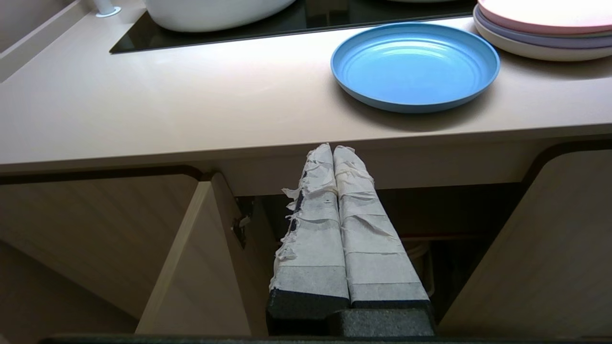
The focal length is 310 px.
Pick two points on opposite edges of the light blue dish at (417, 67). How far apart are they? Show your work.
Actual size ≈ 19.2 cm
Edge pixels: (331, 67), (499, 67)
Size in the image = 499 - 331 = 168 px
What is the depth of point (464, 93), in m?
0.352
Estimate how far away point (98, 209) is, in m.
0.445
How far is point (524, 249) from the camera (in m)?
0.506
